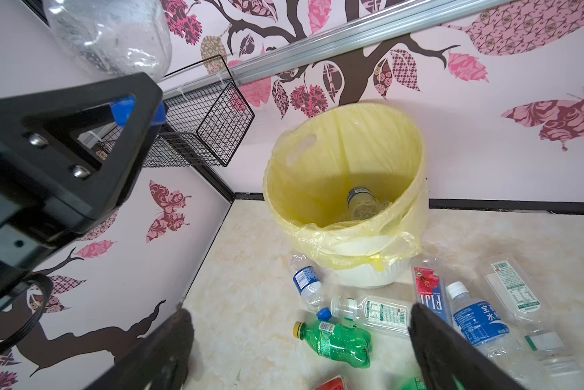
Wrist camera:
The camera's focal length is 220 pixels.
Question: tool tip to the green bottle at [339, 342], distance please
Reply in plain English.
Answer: Close to 40.7 centimeters.

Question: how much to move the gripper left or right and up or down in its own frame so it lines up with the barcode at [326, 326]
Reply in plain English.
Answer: The alignment correction needed for the barcode at [326, 326] in gripper coordinates is 5.6 centimeters to the right and 34.7 centimeters down.

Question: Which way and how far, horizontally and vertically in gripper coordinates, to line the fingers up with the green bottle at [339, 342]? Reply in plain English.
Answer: You'd move 7.8 centimeters to the right and 34.7 centimeters down.

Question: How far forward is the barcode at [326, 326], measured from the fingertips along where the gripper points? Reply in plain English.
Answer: About 22.5 centimeters, forward only.

